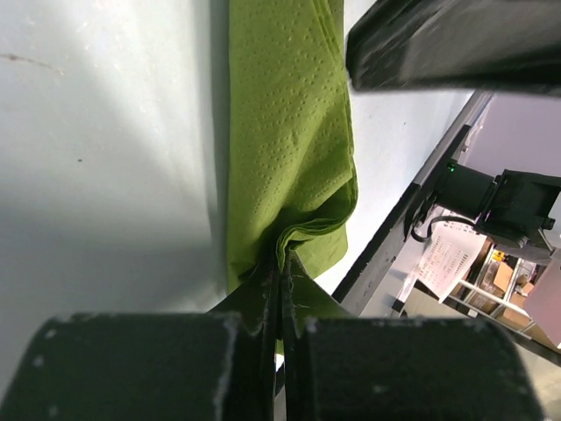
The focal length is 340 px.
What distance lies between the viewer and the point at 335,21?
88mm

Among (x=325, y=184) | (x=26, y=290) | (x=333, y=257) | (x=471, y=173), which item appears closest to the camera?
(x=26, y=290)

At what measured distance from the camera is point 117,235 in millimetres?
84

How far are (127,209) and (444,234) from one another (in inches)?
33.96

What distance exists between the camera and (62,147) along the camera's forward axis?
0.064 m

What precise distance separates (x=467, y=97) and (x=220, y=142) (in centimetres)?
43.2

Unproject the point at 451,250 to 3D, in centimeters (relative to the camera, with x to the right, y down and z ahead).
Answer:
(41.3, 9.1, 83.6)

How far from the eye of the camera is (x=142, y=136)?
78mm

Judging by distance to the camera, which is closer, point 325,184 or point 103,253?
point 103,253

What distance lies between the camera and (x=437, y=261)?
0.915 meters

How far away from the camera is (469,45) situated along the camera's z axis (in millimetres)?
80

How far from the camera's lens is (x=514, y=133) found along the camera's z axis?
0.664 m

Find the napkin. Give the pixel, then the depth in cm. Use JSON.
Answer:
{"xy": [285, 114], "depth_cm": 9.3}

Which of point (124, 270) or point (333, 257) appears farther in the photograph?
point (333, 257)

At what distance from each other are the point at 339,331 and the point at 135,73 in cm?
6.5

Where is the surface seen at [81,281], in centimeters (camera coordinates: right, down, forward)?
(-4.8, 1.6, 8.1)

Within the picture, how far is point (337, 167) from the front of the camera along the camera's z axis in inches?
4.35

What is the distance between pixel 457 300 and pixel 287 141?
4771mm
